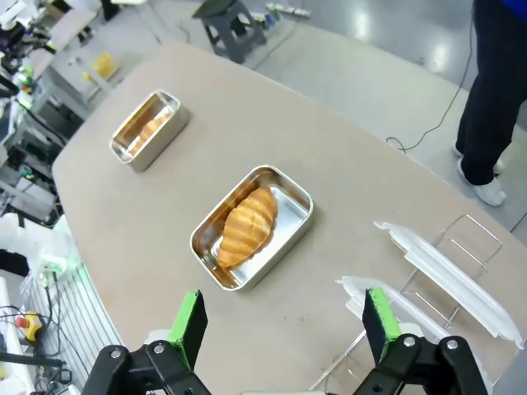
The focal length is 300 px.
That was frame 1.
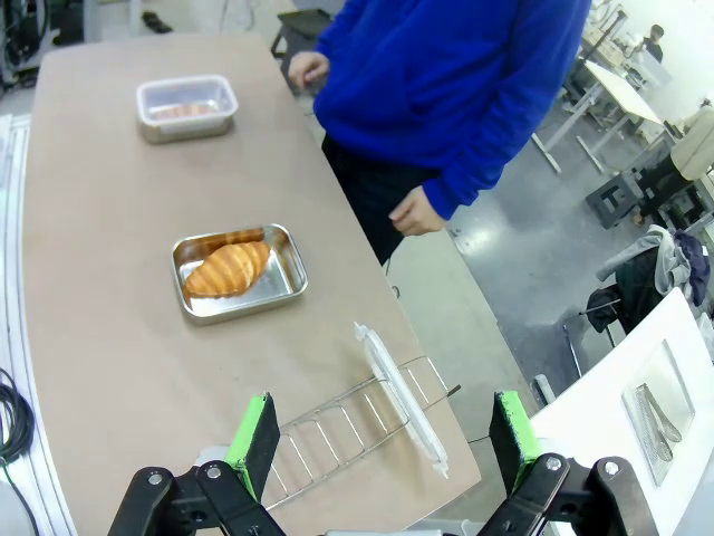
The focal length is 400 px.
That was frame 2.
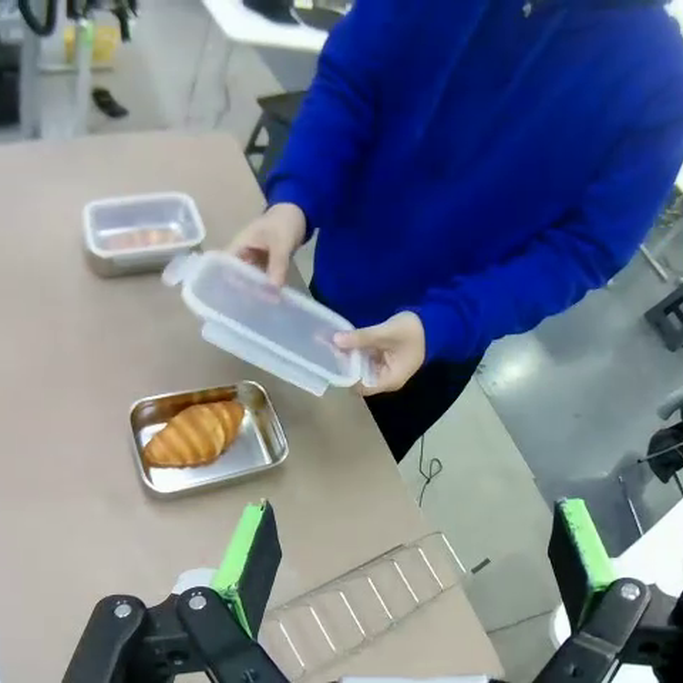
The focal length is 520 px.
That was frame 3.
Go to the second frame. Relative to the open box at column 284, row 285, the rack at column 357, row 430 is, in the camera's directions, 11.5 cm to the right, 21.1 cm down and 7.3 cm back.
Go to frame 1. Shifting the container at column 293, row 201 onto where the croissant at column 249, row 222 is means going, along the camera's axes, 7.0 cm to the left, 3.3 cm down and 3.4 cm back.
